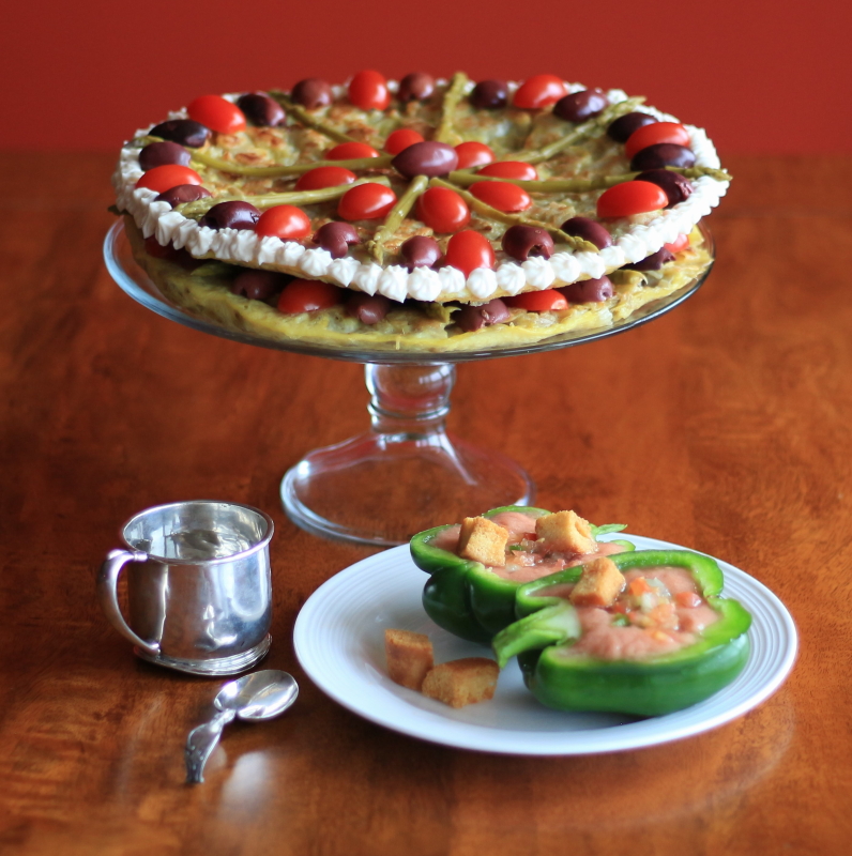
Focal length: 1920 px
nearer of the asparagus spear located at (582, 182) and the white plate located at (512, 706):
the white plate
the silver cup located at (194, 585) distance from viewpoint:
79 centimeters
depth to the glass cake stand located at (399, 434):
107 centimeters
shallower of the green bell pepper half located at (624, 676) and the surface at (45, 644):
the green bell pepper half located at (624, 676)
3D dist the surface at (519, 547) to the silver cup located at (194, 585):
14 centimeters
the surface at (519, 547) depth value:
81 centimeters
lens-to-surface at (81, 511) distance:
98 centimeters
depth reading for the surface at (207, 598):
80 centimeters
